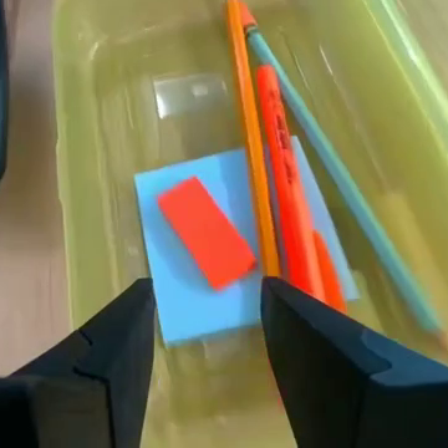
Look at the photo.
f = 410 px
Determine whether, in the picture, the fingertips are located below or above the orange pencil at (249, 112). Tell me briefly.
In the picture, the fingertips are below the orange pencil at (249, 112).

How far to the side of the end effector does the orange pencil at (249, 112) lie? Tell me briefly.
Approximately 0.9 in to the right.

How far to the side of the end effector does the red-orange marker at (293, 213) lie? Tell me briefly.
Approximately 1.3 in to the right.

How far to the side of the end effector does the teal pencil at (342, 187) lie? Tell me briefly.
Approximately 2.3 in to the right.

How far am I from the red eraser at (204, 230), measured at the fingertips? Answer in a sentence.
It's 2.1 in.

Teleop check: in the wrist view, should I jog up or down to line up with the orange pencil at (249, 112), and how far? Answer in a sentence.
Moving 1.6 in up aligns it.

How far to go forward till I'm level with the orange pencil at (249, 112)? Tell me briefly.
Looks like 3.5 in.

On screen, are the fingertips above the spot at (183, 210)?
No.

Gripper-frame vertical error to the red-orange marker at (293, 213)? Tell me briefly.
Target offset 0.3 in up.

